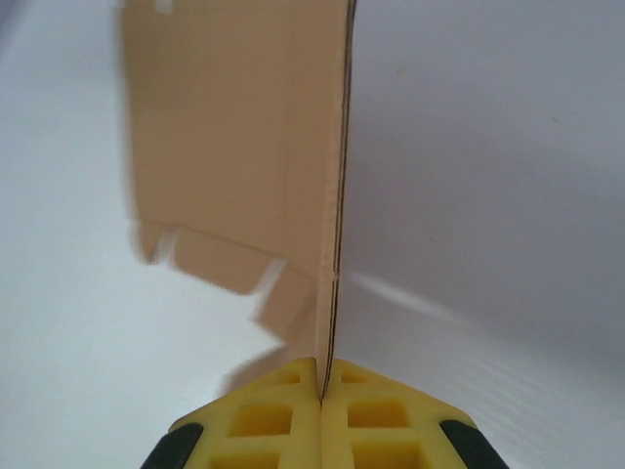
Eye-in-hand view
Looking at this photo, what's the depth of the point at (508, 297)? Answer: 0.181 meters
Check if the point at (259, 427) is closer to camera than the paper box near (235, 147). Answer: yep
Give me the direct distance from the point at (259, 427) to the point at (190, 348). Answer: 0.191 meters
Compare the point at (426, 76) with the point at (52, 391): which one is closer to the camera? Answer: the point at (426, 76)
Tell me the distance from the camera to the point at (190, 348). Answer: 0.246 meters
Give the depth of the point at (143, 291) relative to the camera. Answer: 0.277 meters
